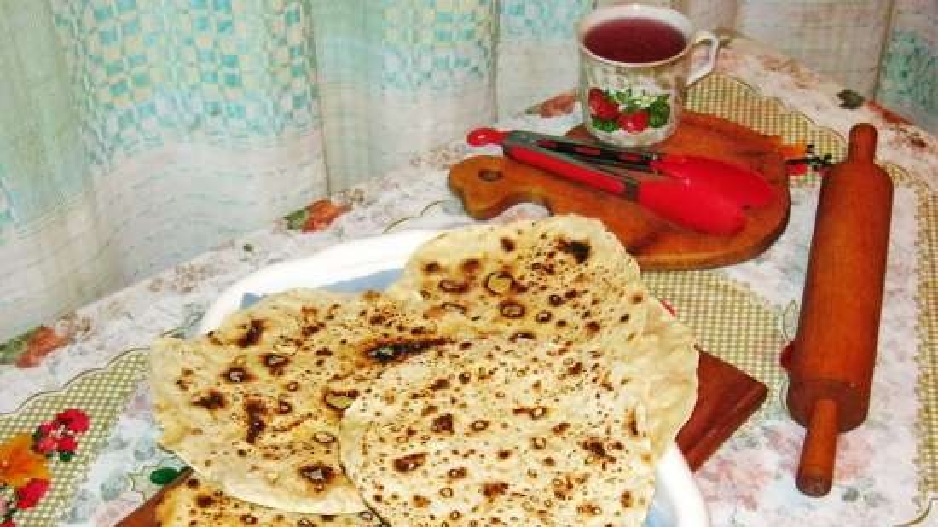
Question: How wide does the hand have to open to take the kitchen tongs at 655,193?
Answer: 0.04 m

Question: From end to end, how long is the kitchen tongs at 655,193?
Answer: 0.23 m

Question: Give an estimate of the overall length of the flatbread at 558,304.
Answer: 0.21 m

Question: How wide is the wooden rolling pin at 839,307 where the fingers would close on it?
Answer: 0.05 m

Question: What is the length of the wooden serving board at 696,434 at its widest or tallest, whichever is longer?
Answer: 0.46 m

